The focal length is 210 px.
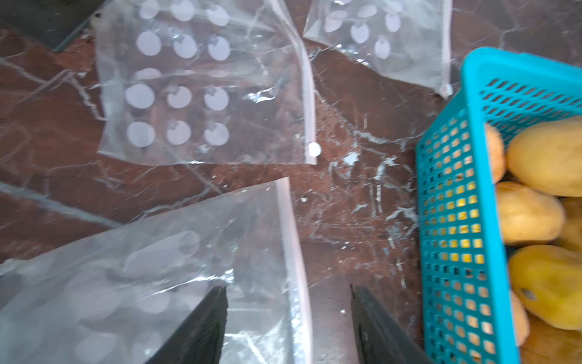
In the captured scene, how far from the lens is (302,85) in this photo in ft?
0.807

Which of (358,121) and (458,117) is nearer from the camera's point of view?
(458,117)

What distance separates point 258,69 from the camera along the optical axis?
0.828 feet

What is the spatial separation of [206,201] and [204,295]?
0.272ft

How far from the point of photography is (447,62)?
0.312 metres

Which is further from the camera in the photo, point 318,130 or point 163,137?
point 318,130

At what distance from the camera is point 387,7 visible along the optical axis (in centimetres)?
28.8

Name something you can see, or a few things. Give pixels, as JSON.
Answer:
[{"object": "clear zipper bag", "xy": [155, 268]}]

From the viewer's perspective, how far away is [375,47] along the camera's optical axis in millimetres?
281

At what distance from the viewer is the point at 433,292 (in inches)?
8.13

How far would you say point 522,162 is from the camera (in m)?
0.217

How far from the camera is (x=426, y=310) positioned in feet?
0.704

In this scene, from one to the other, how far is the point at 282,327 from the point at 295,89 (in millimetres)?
241

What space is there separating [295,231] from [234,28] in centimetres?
24.1

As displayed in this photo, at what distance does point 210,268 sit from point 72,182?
156 millimetres

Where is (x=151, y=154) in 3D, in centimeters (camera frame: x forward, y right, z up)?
(21.4, -14.5, 2.7)

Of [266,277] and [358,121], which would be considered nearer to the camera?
[266,277]

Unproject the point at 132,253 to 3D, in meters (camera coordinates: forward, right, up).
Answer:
(0.194, -0.150, -0.063)
